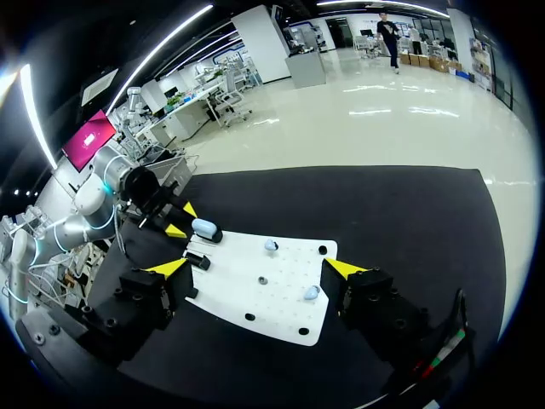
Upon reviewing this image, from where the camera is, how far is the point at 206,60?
484.5 cm

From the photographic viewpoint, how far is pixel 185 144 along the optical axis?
3.547 metres

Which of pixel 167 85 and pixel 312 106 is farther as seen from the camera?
pixel 167 85

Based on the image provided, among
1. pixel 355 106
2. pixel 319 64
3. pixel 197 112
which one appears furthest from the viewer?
pixel 197 112

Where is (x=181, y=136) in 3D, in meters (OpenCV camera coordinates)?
(-1.923, -1.485, 3.816)

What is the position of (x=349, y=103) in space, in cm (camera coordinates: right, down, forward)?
(129.0, -141.8, 217.8)

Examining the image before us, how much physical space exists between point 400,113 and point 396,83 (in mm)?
1552

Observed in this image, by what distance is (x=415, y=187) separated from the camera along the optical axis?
250mm

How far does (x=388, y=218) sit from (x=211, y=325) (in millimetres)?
340

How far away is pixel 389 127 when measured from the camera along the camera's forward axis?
5.030 feet

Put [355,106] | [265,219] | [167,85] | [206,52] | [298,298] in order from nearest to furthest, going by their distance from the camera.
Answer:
[298,298], [265,219], [355,106], [206,52], [167,85]

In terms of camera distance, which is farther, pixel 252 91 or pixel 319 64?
pixel 252 91

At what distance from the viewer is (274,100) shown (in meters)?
3.317

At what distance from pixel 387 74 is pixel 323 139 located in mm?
3280

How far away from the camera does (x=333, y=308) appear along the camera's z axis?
195 mm

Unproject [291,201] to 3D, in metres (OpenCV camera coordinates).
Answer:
(0.057, 0.005, 0.349)

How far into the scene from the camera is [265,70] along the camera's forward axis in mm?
4384

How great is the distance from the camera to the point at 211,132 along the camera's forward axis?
3327 millimetres

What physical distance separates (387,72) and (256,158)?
4.080 metres

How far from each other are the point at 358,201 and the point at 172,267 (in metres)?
0.302

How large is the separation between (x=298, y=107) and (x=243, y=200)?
2.742 meters

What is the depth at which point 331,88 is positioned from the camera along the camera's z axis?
2.831 m

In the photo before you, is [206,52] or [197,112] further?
[206,52]
